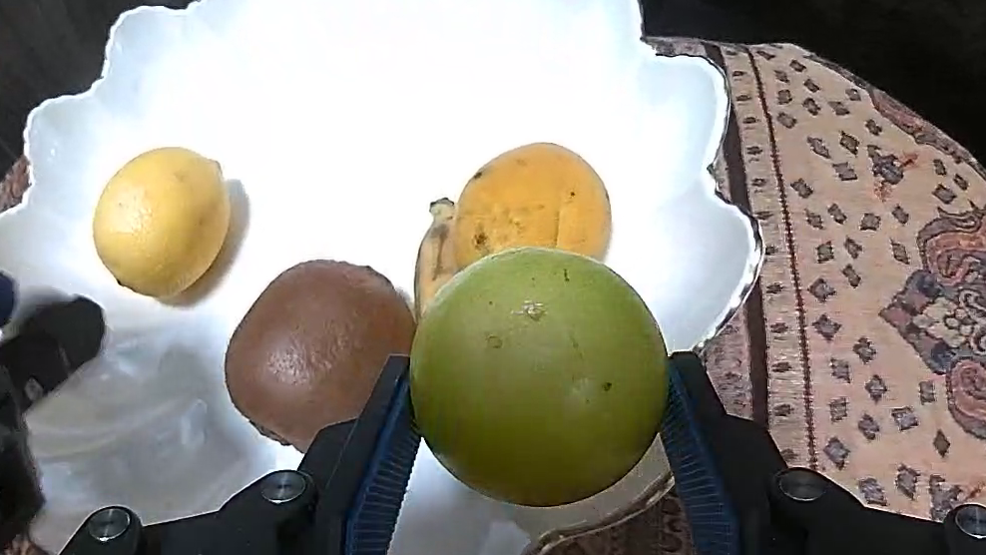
Is the green round fruit @ 539,363 too wide for fingers limited to a 8 cm opening? Return JSON. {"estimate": false}
Which vertical direction in the image is the yellow fruit @ 162,215 from the patterned cloth @ 905,345? Answer up or down. Return JSON. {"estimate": "up"}
If the robot picked up the patterned cloth @ 905,345, which horizontal direction would it need to carry it to reach the yellow fruit @ 162,215? Return JSON. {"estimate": "left"}
In this photo, which way must the patterned cloth @ 905,345 travel vertically to reach the white scalloped bowl @ 344,84: up or down? Return JSON. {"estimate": "up"}
If the robot picked up the yellow fruit @ 162,215 and carried it to the green round fruit @ 539,363, would that object end up farther from the camera or closer to it than where it started? Return JSON. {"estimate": "closer"}
Does the green round fruit @ 539,363 need to move down or up in the image so that it reaches the yellow fruit @ 162,215? Return JSON. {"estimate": "up"}
is the green round fruit @ 539,363 left or right of the patterned cloth @ 905,345 in this picture? Return JSON. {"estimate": "left"}
